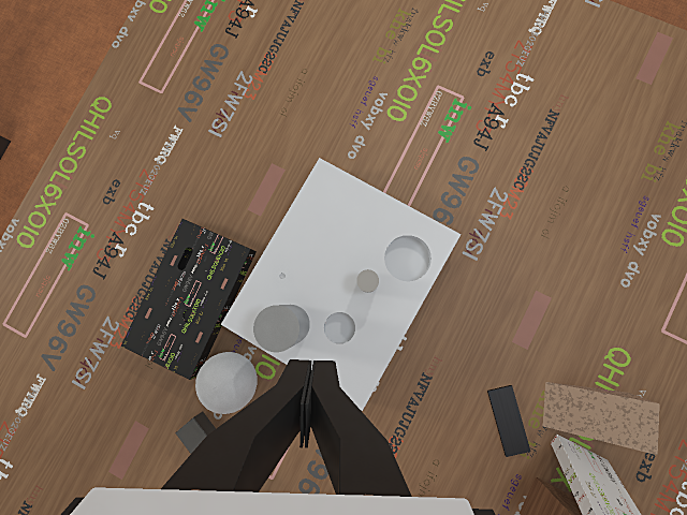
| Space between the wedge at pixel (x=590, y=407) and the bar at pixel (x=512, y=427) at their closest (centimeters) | 2.2 |
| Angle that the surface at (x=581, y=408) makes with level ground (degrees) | 30 |
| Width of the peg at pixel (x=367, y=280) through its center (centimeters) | 2.2 |
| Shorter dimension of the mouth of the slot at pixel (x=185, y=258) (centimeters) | 1.0 |
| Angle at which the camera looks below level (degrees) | 83 |
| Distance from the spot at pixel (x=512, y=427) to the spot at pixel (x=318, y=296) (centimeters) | 26.6 |
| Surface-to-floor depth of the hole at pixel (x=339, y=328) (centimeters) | 1.2 |
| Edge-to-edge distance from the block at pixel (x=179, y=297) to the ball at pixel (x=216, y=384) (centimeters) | 1.1 |
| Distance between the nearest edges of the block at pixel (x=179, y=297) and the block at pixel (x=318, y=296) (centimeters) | 1.2 |
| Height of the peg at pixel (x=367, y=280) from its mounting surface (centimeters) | 4.0 |
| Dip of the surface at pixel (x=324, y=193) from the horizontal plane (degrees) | 0 |
